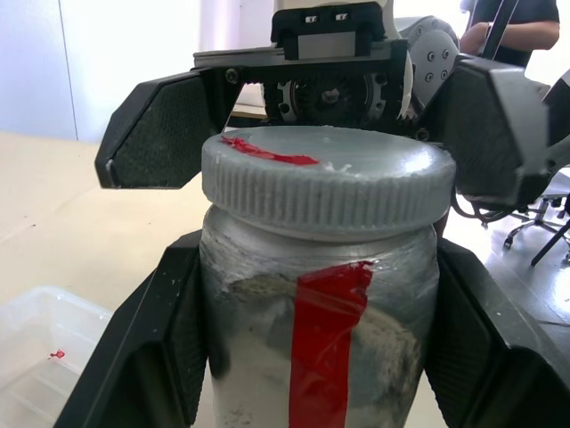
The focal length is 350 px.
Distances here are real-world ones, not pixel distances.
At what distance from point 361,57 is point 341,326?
8.7 cm

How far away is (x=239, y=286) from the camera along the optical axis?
0.215 ft

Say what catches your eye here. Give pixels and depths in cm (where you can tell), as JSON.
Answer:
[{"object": "clear box", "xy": [41, 356]}, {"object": "jar", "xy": [317, 356], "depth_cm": 6.4}]

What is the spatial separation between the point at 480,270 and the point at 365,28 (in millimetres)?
81

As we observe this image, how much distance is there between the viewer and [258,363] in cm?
6.9

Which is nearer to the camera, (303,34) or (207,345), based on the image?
(207,345)

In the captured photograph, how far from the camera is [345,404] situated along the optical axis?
0.068 meters

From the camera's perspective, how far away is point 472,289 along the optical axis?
6.6cm

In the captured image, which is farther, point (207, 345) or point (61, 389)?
point (61, 389)

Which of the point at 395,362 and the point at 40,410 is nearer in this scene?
the point at 395,362

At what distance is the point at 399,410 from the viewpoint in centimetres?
7.5

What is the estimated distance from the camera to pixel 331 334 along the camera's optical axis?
0.206 feet

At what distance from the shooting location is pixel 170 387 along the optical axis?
6.3cm

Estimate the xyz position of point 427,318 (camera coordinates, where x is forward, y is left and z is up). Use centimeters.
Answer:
(7.0, -2.8, -2.1)

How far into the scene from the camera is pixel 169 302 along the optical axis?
0.064 meters

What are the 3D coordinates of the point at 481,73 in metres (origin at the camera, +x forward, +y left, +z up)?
(0.073, -0.041, 0.029)

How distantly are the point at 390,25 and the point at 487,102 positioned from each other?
6.1cm

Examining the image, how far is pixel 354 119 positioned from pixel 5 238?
0.419m
